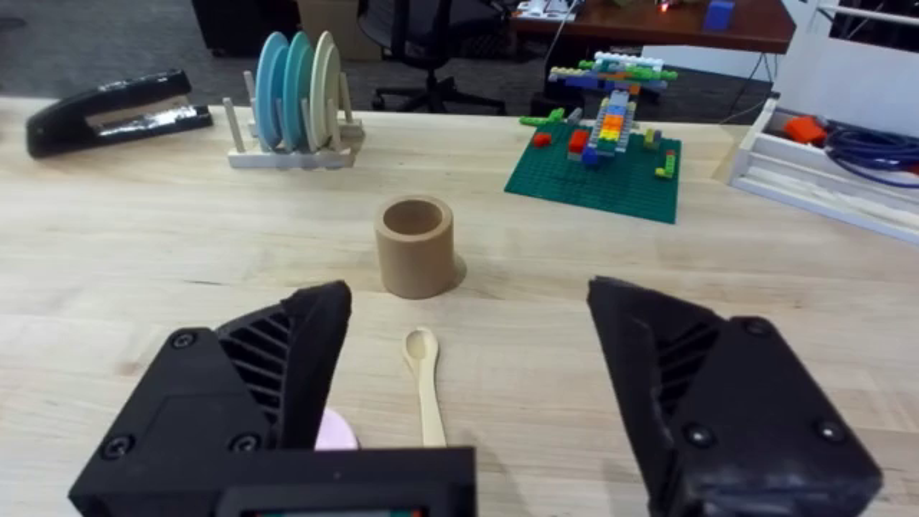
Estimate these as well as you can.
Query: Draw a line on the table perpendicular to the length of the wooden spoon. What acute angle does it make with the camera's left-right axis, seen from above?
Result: roughly 5 degrees
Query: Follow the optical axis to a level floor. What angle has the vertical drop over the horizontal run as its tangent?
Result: roughly 41 degrees
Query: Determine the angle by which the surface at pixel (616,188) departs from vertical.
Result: roughly 89 degrees
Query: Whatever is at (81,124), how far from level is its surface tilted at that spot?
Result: roughly 89 degrees
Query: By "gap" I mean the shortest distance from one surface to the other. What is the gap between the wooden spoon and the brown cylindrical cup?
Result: roughly 3.0 centimetres
